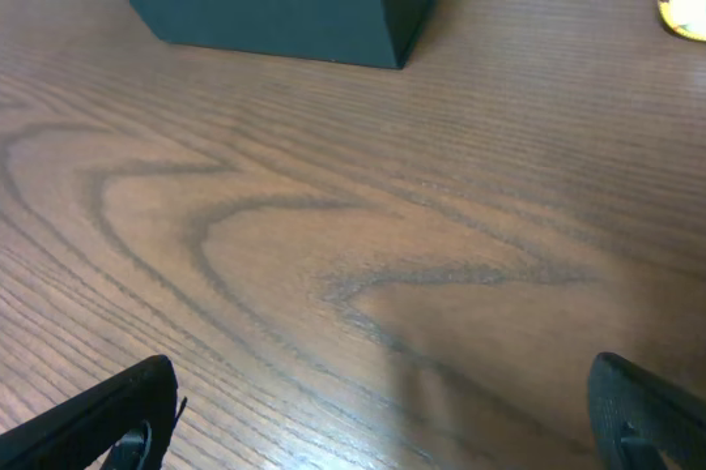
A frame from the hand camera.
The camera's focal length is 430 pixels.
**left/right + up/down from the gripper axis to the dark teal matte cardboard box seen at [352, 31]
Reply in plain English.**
It's 2 centimetres left and 8 centimetres up in the gripper's frame.

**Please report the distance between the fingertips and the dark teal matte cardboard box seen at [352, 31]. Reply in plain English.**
Distance is 21 centimetres.

